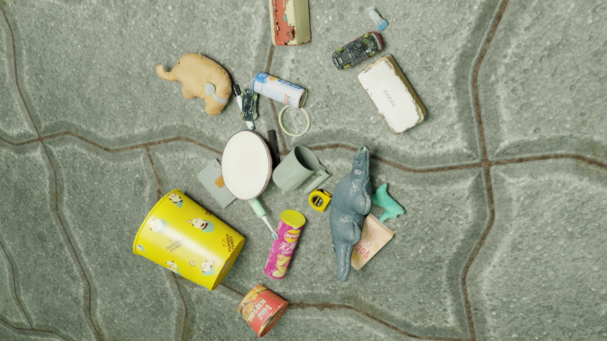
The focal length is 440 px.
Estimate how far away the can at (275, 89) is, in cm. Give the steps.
Edges: (253, 80), (305, 100)
Real size ≈ 13.9 cm
Apparent size = √((305 − 253)² + (100 − 80)²) = 56 px
Distance from the camera = focal length × real size / apparent size = 440 × 13.9 / 56 = 109.2 cm
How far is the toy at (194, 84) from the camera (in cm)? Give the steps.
Edges: (157, 64), (221, 111)
Real size ≈ 21.2 cm
Apparent size = √((221 − 157)² + (111 − 64)²) = 79 px
Distance from the camera = focal length × real size / apparent size = 440 × 21.2 / 79 = 118.1 cm
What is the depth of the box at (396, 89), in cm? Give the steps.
Edges: (372, 63), (413, 127)
Real size ≈ 17.0 cm
Apparent size = √((413 − 372)² + (127 − 63)²) = 76 px
Distance from the camera = focal length × real size / apparent size = 440 × 17.0 / 76 = 98.4 cm
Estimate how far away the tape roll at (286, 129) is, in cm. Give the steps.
Edges: (278, 121), (311, 121)
Real size ≈ 8.5 cm
Apparent size = 311 − 278 = 33 px
Distance from the camera = focal length × real size / apparent size = 440 × 8.5 / 33 = 113.3 cm
